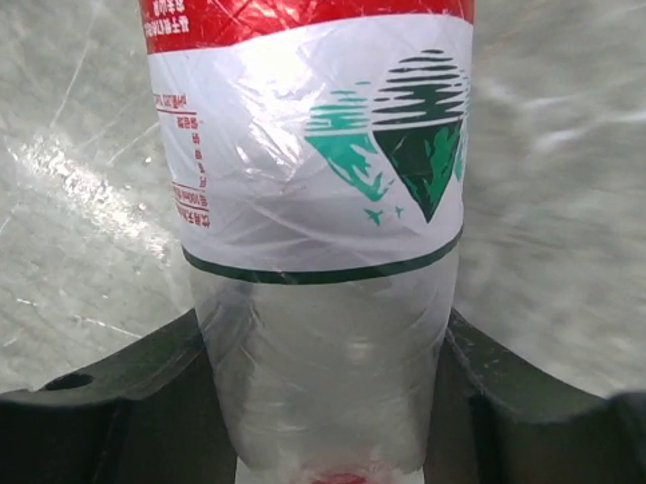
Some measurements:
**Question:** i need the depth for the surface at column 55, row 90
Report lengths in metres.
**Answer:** 0.191 m

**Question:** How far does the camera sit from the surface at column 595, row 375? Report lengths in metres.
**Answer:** 0.229 m

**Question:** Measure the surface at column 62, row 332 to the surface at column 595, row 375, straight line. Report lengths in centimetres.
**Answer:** 22.8 cm

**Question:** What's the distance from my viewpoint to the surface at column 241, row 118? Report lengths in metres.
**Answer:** 0.070 m

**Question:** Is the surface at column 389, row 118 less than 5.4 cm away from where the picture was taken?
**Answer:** no

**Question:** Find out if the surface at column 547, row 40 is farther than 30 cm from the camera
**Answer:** no

